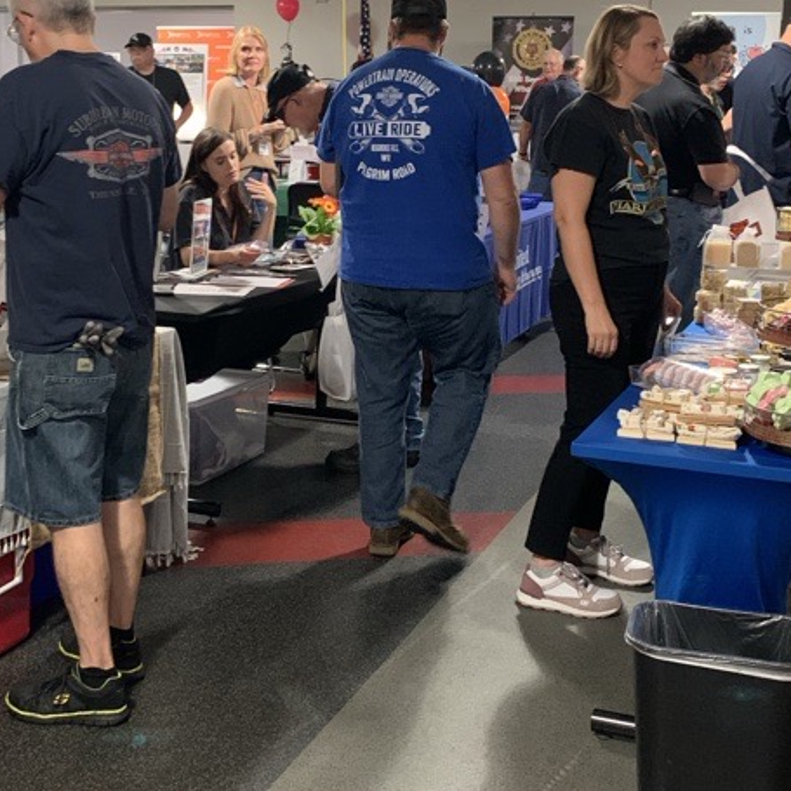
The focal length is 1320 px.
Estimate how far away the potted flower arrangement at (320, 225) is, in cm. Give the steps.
Edge pixels: (320, 196), (320, 248)
Actual size ≈ 21.5 cm
Size in pixels = 248 - 196 = 52 px
Distance from the camera = focal length · actual size / size in pixels = 1320 · 21.5 / 52 = 545.8 cm
